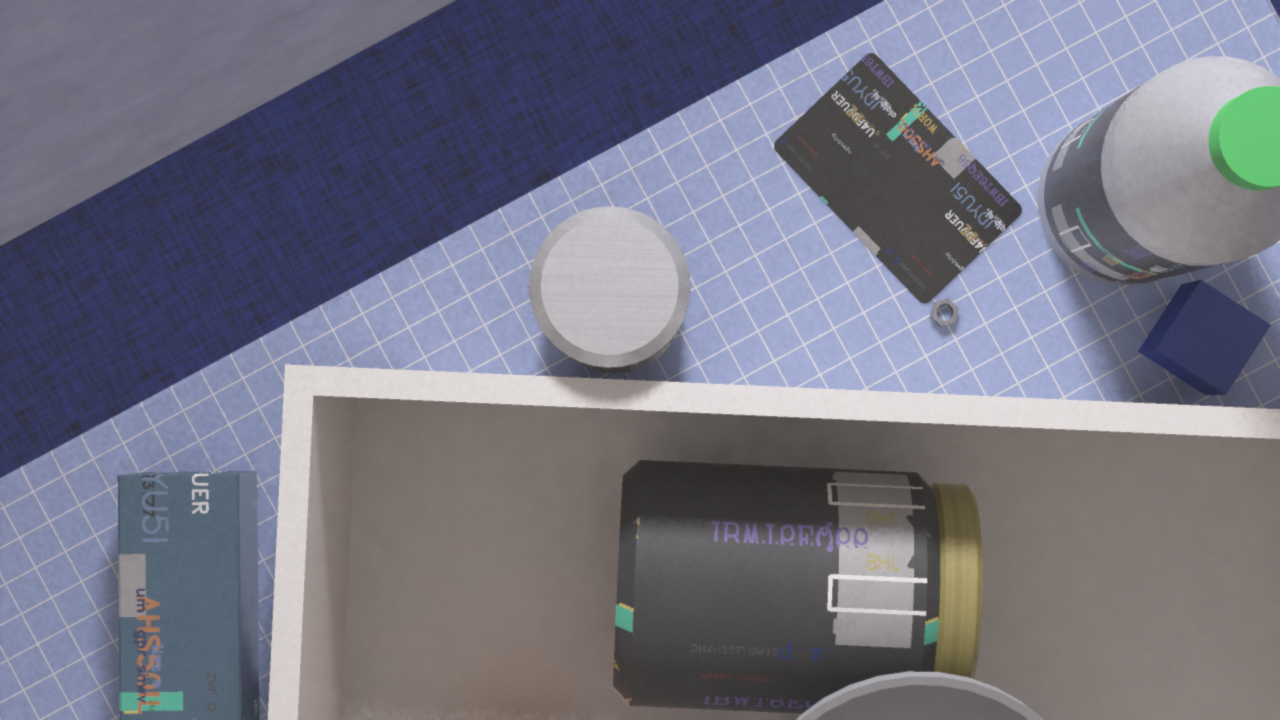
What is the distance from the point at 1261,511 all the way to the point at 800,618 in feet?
0.676

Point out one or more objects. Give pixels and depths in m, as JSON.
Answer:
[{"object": "card", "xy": [897, 178], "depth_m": 0.878}, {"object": "bottle", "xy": [1169, 175], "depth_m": 0.714}]

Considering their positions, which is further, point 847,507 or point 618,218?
point 847,507

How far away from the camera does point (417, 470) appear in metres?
0.873

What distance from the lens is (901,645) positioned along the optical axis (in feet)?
2.577

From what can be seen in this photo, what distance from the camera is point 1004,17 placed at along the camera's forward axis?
2.888 ft

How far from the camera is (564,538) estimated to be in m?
0.873

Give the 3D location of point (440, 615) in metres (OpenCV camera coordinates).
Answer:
(-0.076, 0.098, 0.872)

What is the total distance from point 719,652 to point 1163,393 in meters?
0.215

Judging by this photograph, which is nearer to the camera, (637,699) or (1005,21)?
(637,699)

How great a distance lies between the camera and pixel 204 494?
2.742 feet

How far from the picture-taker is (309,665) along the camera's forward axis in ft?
2.550

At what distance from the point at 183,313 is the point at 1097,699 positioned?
104.2 cm

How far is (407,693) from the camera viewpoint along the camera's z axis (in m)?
0.872

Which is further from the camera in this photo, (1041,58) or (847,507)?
(1041,58)

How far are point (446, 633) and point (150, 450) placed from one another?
0.440ft

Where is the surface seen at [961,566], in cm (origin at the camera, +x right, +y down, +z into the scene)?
(11.2, 7.2, 79.0)

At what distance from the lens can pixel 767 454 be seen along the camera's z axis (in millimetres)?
874
